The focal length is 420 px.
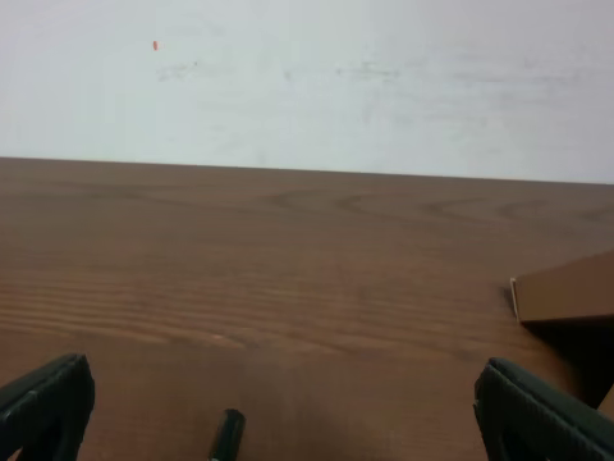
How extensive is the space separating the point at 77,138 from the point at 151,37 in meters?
0.190

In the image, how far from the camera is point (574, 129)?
56.5cm

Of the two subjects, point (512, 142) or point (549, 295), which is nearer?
point (549, 295)

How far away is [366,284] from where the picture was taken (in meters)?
0.397

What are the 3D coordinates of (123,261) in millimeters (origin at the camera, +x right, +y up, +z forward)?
(-183, -31, 402)

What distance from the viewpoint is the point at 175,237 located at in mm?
446

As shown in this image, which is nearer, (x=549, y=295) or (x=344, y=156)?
(x=549, y=295)

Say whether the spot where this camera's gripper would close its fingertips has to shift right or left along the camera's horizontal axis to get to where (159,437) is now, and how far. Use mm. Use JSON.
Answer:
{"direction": "left", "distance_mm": 86}

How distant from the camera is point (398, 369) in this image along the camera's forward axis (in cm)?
31.3

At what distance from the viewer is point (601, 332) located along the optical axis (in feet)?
1.131

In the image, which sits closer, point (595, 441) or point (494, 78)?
point (595, 441)

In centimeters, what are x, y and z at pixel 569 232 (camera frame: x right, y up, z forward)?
(30.9, -0.2, 50.5)

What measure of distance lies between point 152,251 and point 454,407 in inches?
12.12

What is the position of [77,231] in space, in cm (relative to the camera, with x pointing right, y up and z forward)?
(-25.4, -0.1, 44.4)

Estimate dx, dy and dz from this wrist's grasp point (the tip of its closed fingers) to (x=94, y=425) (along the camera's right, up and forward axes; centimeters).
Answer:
(-12.9, -9.1, 16.0)

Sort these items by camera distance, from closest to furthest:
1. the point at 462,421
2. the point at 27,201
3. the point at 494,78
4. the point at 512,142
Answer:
the point at 462,421, the point at 27,201, the point at 494,78, the point at 512,142

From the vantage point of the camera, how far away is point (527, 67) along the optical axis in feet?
1.720

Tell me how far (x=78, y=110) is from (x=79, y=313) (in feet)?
1.135

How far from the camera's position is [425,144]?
0.577 m

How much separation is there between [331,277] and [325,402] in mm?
140

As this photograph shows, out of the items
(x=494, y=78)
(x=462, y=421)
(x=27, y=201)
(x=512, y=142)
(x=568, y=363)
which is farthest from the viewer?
(x=512, y=142)

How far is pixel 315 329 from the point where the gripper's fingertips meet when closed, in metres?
0.251

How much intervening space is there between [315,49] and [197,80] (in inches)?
6.15

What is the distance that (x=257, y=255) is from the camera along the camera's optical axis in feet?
1.394

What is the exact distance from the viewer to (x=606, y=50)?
514mm

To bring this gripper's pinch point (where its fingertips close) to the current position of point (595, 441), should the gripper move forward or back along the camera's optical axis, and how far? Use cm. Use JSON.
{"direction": "back", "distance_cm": 3.0}

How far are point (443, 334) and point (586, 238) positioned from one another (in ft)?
0.883
